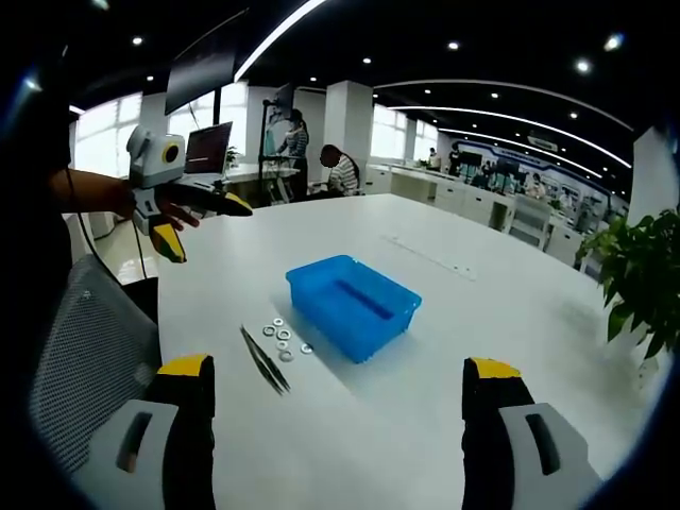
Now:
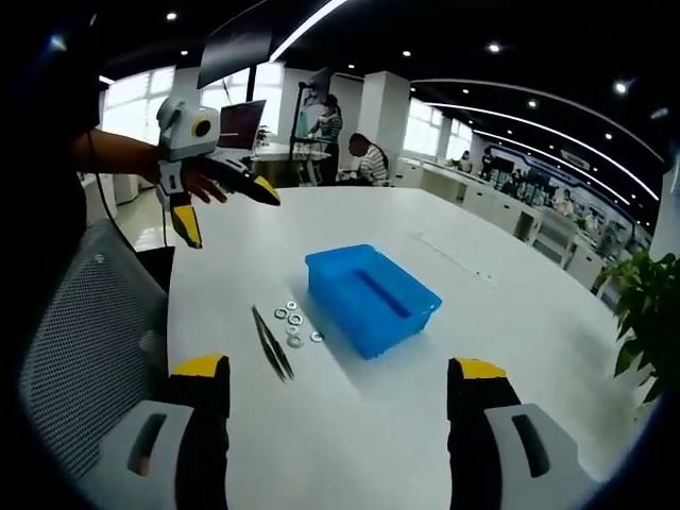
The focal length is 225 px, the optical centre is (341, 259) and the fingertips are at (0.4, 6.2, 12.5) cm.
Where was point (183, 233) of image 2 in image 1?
[165, 250]
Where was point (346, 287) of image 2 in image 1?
[329, 298]
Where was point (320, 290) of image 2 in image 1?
[303, 304]
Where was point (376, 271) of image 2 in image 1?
[356, 279]
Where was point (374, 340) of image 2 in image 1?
[361, 345]
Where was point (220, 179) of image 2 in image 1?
[192, 203]
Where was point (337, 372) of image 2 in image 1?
[330, 379]
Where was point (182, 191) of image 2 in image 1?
[159, 213]
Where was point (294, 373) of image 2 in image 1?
[289, 385]
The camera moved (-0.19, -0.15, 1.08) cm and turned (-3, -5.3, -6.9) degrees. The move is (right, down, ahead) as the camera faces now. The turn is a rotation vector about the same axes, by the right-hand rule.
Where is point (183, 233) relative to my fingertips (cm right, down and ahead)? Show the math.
Match in image 1: (165, 250)
Lens distortion: too large to triangulate
Estimated depth ~ 18.7 cm
Right of the camera ~ -16.2 cm
Down from the camera ~ -2.7 cm
Offset = (right, down, depth) - fingertips = (-16.2, -2.7, 18.7) - (0.4, 6.2, 12.5) = (-16.6, -8.9, 6.2) cm
Would closing now pinch that exact spot? no
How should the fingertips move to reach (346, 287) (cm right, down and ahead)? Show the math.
Match in image 1: (329, 298)
Lens distortion: small
With the camera's turn undone = (329, 298) rotated by (3, 5.3, 6.9) degrees = (346, 285)
Shift in y = 285 - 287 = -2 px, too small to triangulate
Estimated depth ~ 35.3 cm
Right of the camera = (x - centre x) * depth / focal length = (346 - 341) * 35.3 / 225 = 0.8 cm
Down from the camera = (y - centre y) * depth / focal length = (287 - 259) * 35.3 / 225 = 4.4 cm
Offset = (right, down, depth) - fingertips = (0.8, 4.4, 35.3) - (0.4, 6.2, 12.5) = (0.4, -1.8, 22.8) cm
Would closing now pinch that exact spot? no
